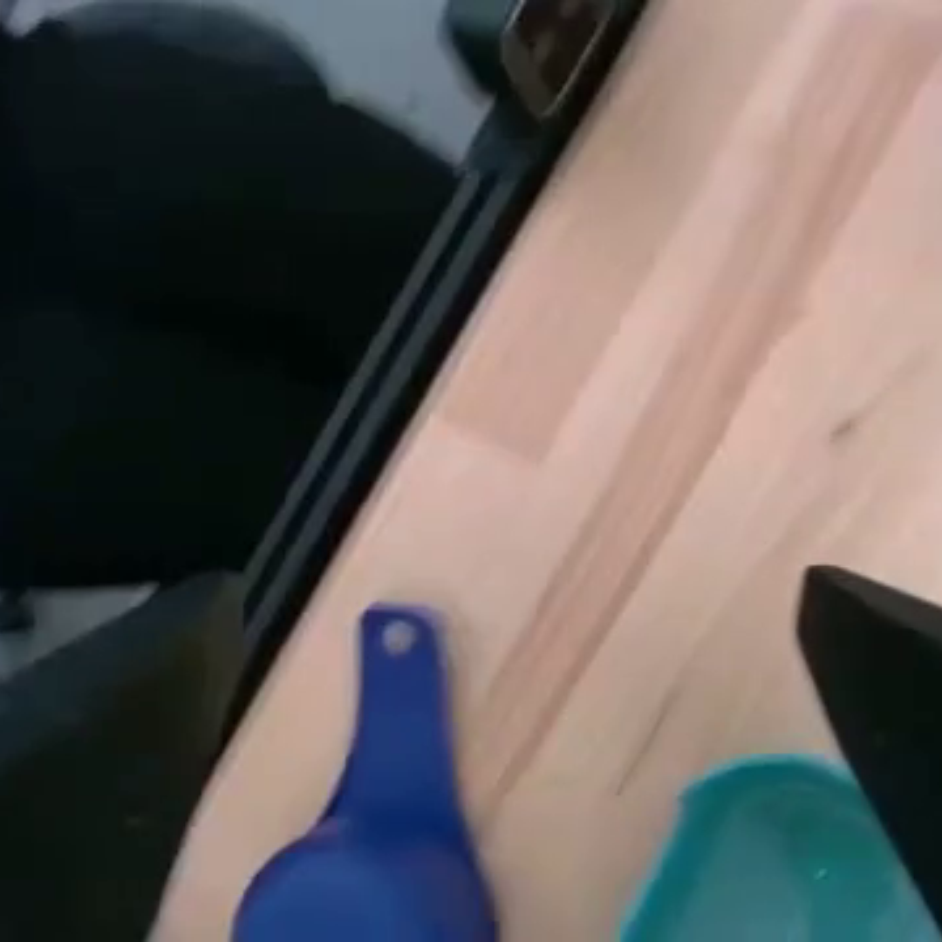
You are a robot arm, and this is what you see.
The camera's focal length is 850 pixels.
> Which sideways direction should the gripper take to line up with the teal basket seen at x=767, y=838?
right
> Hey, if someone wanted to slide the dark blue cup seen at x=388, y=812 so it lines up with the gripper, would they push it right or left in the photo?
right
